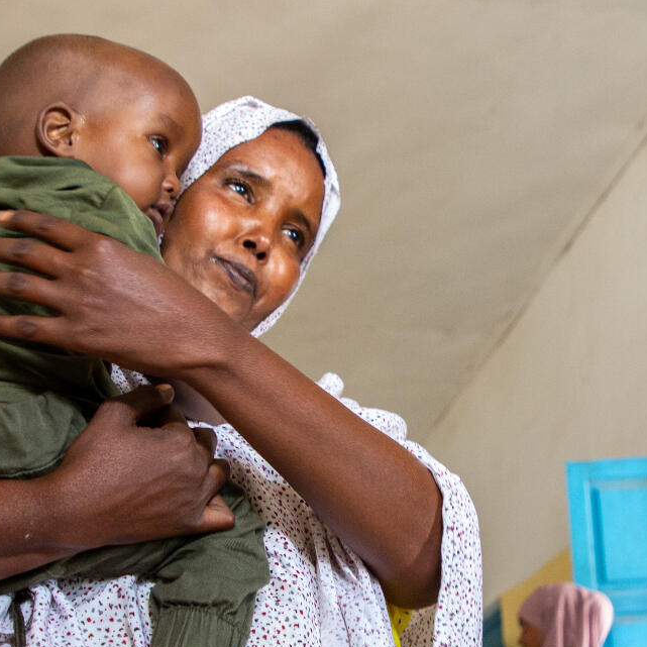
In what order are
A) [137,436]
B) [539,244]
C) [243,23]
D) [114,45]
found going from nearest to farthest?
1. [137,436]
2. [114,45]
3. [243,23]
4. [539,244]

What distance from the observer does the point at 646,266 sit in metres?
5.79

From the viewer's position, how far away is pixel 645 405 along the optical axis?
566cm

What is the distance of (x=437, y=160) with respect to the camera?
6192mm

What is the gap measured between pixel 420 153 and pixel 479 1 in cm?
110

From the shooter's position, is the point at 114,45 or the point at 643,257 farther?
the point at 643,257

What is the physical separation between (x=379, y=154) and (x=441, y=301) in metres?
1.64

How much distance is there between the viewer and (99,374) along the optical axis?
112cm

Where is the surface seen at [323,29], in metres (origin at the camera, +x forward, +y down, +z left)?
(5.40, -1.28, 0.00)

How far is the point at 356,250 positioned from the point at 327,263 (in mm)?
190

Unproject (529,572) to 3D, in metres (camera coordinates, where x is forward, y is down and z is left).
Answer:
(7.01, 1.45, -1.20)

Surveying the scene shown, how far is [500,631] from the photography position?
7.55 metres

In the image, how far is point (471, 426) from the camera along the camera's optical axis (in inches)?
337

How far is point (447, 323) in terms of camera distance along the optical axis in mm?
7863

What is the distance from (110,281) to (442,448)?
27.7 feet

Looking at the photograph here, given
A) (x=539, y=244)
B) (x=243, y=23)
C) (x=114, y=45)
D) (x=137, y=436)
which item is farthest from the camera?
(x=539, y=244)

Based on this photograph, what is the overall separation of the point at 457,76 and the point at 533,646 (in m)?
2.58

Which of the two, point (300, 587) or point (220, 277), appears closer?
point (300, 587)

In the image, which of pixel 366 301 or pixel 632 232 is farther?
pixel 366 301

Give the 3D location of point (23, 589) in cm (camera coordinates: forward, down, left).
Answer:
(98, 21, 24)

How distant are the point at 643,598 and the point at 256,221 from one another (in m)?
3.83

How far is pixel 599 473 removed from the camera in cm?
500

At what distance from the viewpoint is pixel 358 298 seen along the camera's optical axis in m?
7.46
